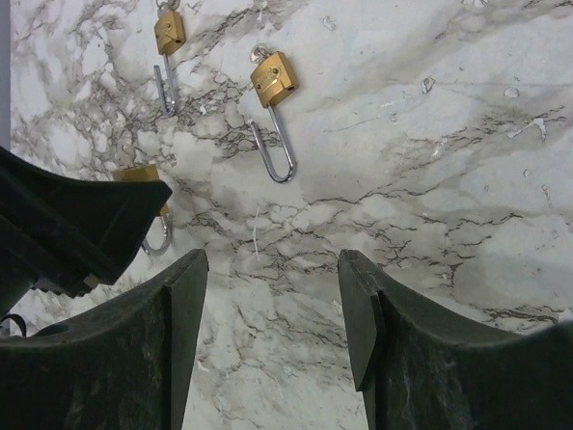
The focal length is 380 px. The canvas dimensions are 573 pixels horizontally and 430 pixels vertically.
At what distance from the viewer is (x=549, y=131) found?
172 mm

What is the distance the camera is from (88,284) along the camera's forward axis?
0.227 metres

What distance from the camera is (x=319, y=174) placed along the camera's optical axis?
9.81 inches

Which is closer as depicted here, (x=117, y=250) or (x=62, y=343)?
(x=62, y=343)

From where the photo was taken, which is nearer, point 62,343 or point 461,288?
point 62,343

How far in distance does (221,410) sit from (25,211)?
0.738ft

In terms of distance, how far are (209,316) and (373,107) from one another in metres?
0.216

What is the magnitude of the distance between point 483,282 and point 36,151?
0.585 metres

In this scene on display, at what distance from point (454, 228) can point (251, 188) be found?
14.7 cm

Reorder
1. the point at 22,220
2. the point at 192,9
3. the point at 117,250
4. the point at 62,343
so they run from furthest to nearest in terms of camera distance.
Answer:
the point at 192,9 > the point at 117,250 > the point at 22,220 > the point at 62,343

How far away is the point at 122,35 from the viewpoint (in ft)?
1.259

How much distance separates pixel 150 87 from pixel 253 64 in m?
0.132

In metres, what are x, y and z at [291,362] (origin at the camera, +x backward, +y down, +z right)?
(-0.273, 0.106, 0.004)

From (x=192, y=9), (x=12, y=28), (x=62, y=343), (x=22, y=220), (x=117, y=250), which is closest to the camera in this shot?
(x=62, y=343)

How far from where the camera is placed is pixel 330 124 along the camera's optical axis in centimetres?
24.2

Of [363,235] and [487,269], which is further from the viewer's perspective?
[363,235]

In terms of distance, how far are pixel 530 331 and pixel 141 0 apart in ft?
1.343

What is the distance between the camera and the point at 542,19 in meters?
0.171

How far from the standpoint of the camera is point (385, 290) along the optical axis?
0.321 ft

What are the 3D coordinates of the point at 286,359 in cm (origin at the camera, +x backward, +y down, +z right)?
(-27.6, 10.4, 0.0)

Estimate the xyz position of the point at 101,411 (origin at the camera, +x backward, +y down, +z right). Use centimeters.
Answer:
(-6.5, 3.4, -3.2)

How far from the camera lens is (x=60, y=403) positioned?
0.185 ft

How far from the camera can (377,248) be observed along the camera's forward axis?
0.228 m
